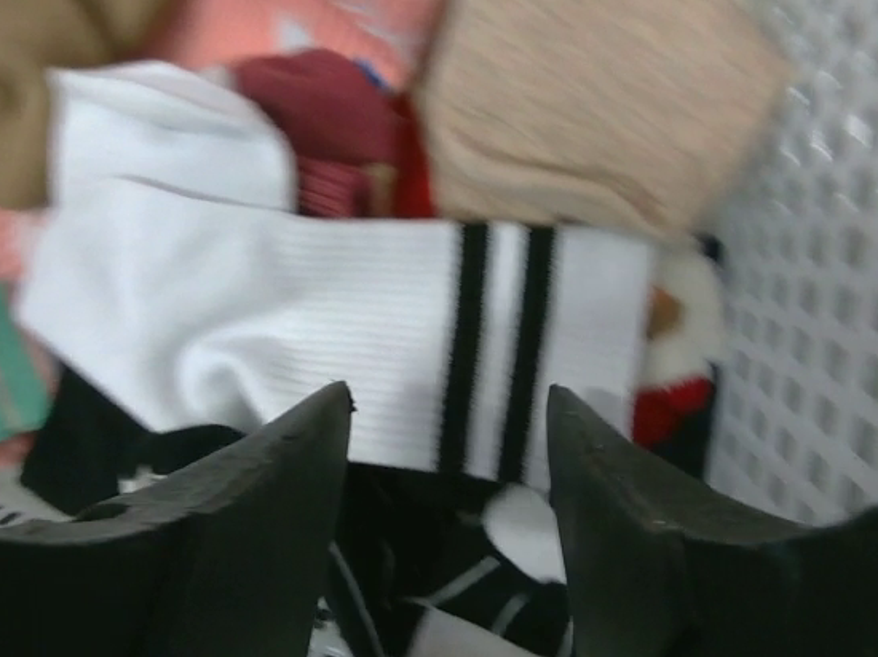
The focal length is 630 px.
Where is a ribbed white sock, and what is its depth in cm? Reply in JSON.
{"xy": [344, 329], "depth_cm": 17.1}
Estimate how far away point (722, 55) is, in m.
0.133
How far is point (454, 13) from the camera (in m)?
0.142
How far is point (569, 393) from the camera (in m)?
0.141
